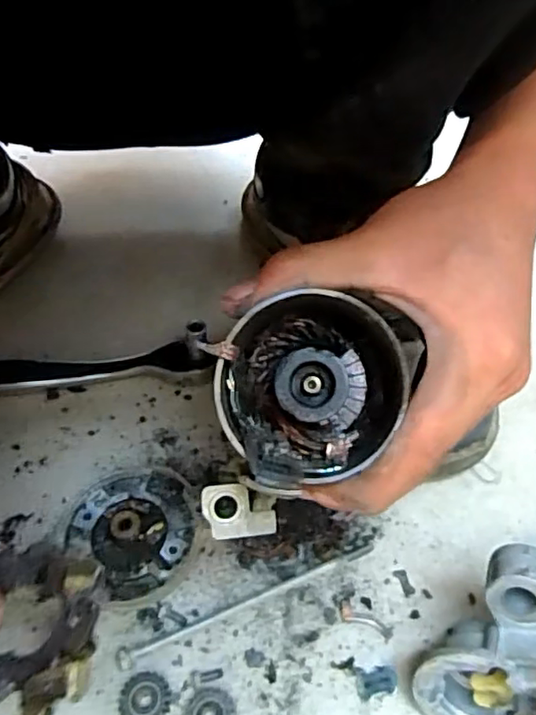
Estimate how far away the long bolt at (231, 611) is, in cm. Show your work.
Opposite edges: (118, 661), (373, 549)
Physical size ≈ 13.0 cm
Size in the image = √((373 - 118)² + (661 - 549)²) = 279 px
Focal length ≈ 630 px
Depth = focal length · physical size / size in the image = 630 · 13.0 / 279 = 29.4 cm
